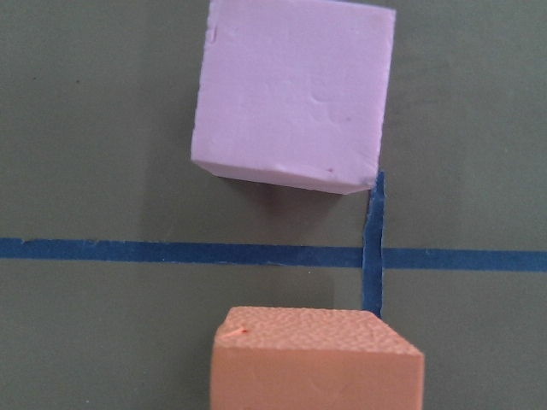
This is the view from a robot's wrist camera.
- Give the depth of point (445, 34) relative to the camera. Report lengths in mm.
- Roughly 189 mm.
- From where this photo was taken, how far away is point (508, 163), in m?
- The camera is 0.188 m from point (508, 163).
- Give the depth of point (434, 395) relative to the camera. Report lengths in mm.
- Somewhere near 185 mm.
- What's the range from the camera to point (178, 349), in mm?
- Estimated at 186 mm.
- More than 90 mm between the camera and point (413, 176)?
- yes
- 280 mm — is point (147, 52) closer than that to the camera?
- yes
